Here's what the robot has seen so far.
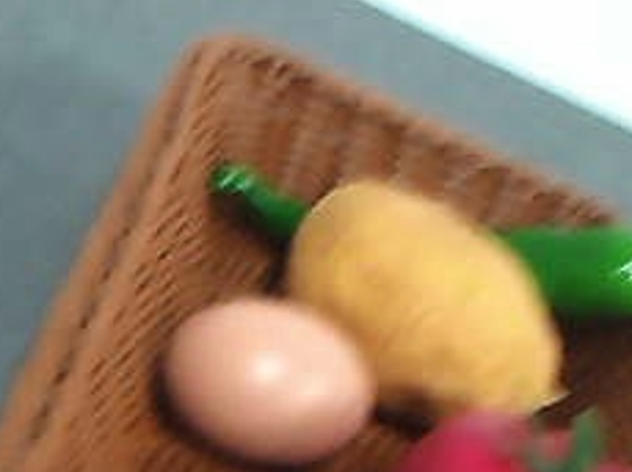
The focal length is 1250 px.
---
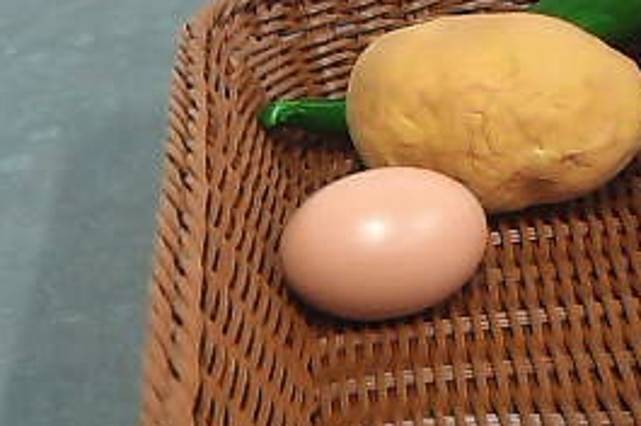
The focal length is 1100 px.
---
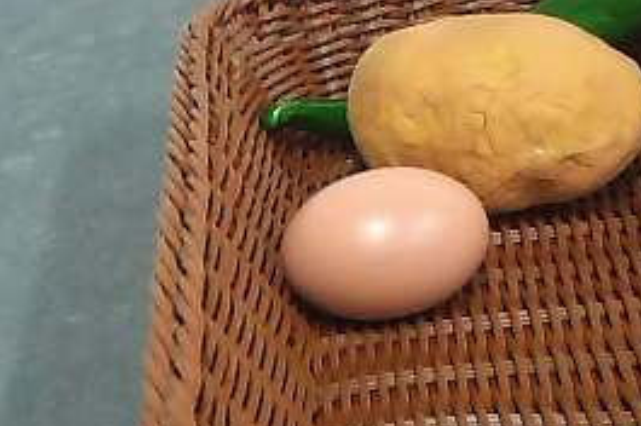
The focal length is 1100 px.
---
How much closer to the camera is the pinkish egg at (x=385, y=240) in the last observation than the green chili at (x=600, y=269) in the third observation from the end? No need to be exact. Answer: 123 mm
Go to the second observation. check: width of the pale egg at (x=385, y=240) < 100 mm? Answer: Yes
